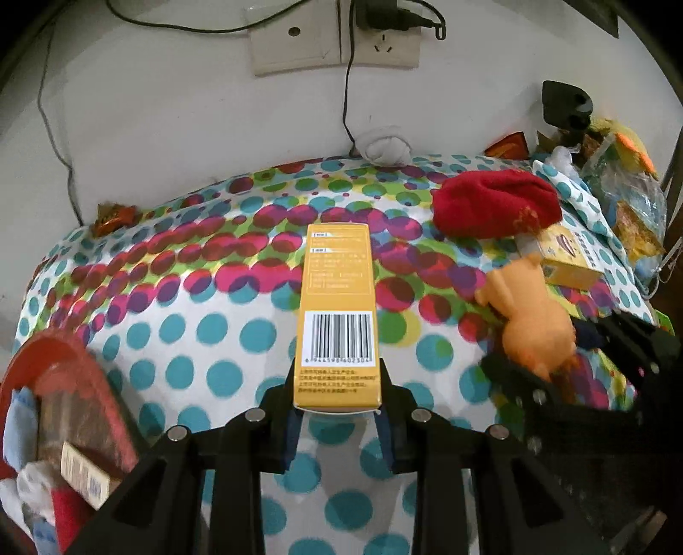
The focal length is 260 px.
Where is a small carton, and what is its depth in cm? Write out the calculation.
Location: (337, 351)
Endpoints: (298, 317), (376, 317)
Apparent size = 376 - 298 = 78 px
True size: about 2.8 cm
Distance from the camera = focal length * true size / apparent size = 260 * 2.8 / 78 = 9.3 cm
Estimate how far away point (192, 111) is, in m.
0.188
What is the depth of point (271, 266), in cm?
19.0
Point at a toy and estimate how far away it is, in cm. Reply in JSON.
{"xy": [539, 334], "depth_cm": 10.9}
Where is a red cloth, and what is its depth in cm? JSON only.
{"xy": [480, 205], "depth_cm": 16.0}
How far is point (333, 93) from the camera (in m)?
0.213
